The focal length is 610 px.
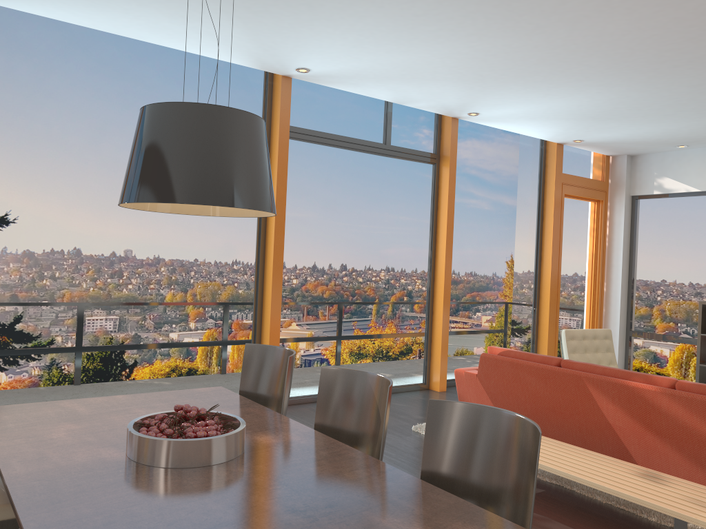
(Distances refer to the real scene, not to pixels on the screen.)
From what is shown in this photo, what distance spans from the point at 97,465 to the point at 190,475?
34 cm

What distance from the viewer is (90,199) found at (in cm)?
492

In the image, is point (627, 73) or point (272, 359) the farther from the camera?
point (627, 73)

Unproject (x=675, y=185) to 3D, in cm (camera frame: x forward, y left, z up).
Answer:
(827, -436, 100)

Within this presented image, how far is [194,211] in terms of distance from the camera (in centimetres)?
252

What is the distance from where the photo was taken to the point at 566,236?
8477 mm

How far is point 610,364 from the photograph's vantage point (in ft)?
21.6

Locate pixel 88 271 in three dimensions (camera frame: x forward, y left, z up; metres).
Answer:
(4.93, 2.13, -0.10)

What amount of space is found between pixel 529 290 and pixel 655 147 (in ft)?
8.25

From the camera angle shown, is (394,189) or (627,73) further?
(394,189)

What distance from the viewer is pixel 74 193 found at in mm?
4849

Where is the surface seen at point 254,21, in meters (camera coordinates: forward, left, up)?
(4.43, 0.72, 1.72)

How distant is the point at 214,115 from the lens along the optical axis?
205cm

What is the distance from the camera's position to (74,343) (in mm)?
4879

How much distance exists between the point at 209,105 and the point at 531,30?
311 cm

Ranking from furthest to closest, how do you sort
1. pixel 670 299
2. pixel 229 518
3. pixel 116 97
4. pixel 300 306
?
1. pixel 670 299
2. pixel 300 306
3. pixel 116 97
4. pixel 229 518

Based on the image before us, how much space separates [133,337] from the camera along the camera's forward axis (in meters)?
5.15

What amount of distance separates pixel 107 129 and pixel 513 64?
339cm

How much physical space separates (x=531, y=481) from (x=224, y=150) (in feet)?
4.68

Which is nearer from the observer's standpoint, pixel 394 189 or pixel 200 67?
pixel 200 67

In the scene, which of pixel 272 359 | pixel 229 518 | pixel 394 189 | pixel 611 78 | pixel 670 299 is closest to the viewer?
pixel 229 518

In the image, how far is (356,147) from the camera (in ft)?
21.0

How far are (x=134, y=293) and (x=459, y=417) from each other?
3744mm
